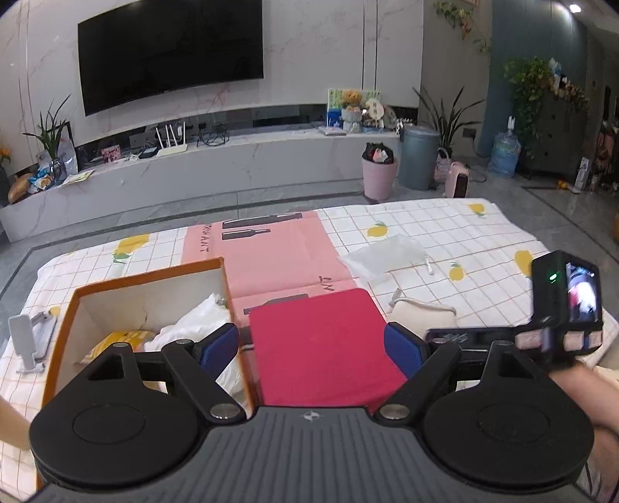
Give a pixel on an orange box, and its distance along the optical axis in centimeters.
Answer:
[147,277], 30.8 centimeters

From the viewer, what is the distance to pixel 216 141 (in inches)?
63.11

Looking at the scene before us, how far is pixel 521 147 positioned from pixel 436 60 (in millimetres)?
1199

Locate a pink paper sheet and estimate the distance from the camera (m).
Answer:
[271,252], 0.521 m

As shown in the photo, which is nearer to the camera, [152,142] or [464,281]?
[464,281]

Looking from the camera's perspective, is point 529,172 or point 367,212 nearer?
point 367,212

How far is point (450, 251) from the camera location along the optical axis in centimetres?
52.6

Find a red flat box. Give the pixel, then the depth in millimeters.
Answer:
[321,341], 231 millimeters

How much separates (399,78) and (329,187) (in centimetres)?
101.6

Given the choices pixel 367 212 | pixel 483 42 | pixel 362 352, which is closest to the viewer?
pixel 362 352

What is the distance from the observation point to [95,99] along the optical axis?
1.212m

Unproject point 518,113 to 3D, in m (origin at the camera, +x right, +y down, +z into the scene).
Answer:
(1.933, -1.354, 1.916)

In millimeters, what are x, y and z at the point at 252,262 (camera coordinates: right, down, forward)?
(-103, 7, 495)

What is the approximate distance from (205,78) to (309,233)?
1.443 metres

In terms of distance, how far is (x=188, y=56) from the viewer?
126.6 centimetres

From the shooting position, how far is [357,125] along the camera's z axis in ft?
5.726

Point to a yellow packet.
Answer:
[115,337]

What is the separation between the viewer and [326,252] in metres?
0.522

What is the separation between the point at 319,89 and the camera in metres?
1.680

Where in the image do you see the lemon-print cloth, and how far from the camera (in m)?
(464, 240), 0.556 m

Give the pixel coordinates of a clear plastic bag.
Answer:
(383, 252)

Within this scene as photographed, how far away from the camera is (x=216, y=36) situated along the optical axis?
1240 millimetres

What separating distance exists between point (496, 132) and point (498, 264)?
8.002 feet
